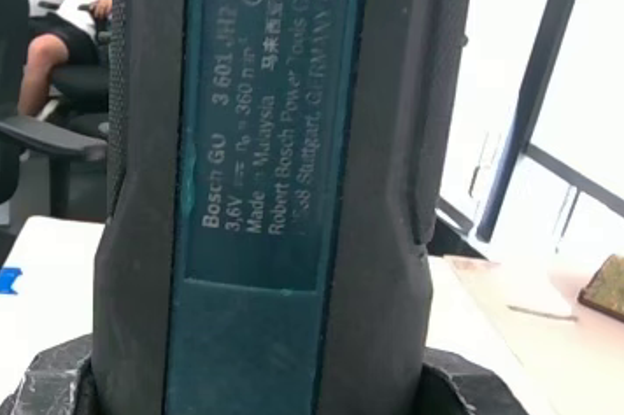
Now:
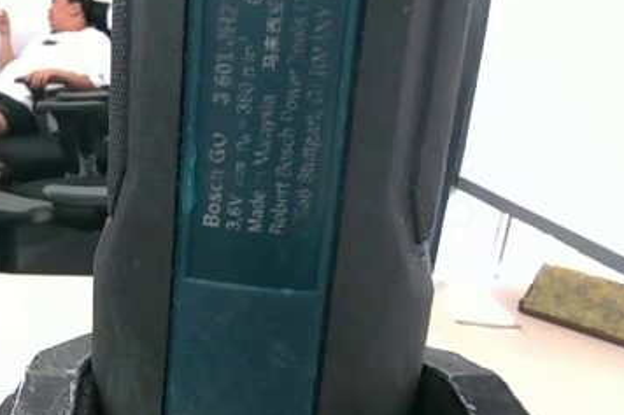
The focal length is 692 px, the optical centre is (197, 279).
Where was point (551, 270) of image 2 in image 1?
[618, 262]
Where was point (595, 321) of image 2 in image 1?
out of view
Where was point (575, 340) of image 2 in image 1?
out of view
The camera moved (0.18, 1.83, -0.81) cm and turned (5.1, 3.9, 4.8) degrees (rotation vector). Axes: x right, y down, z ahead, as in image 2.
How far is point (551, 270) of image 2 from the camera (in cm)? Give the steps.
In image 1: (618, 262)
Lens distortion: small
With the camera's turn undone = (618, 262) rotated by (-5.1, -3.9, -4.8) degrees = (556, 291)
Parallax in y = 291 - 270 = 21 px
Pixels from centre = 291 - 279 = 12 px
Depth = (focal length * move down - pixels from centre * move ahead) / parallax = (692 * 1.83 - 12 * (-0.81)) / 21 = (1266.36 - (-9.72)) / 21 = 1276.08 / 21 = 60.8 cm
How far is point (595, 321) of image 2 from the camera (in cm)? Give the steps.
In image 1: out of view, so can't triangulate
Estimated depth ≈ 58.6 cm
